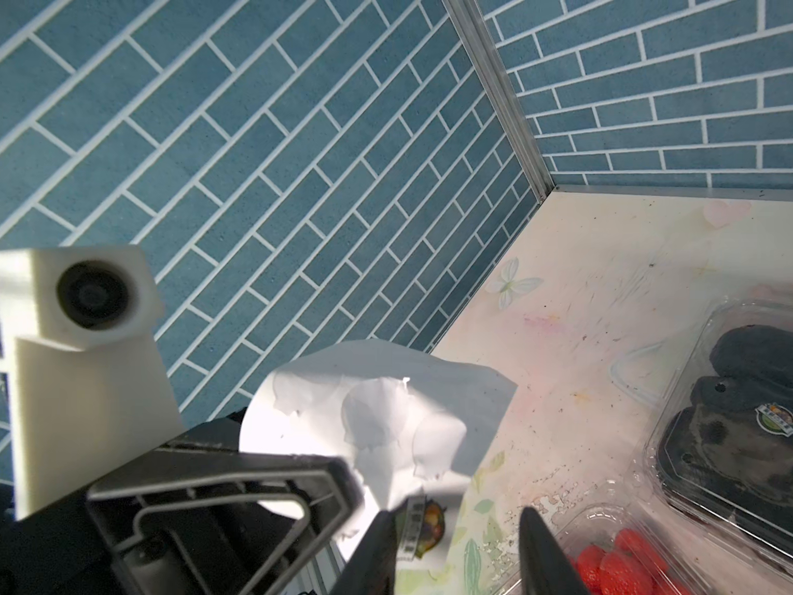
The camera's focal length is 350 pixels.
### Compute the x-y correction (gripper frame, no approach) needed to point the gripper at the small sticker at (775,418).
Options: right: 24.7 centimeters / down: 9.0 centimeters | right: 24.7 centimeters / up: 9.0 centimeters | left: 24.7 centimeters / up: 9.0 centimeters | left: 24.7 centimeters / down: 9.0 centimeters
right: 24.7 centimeters / down: 9.0 centimeters

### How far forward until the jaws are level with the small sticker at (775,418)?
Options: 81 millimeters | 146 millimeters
146 millimeters

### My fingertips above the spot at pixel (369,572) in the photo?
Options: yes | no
yes

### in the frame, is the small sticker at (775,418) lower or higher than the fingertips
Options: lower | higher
higher

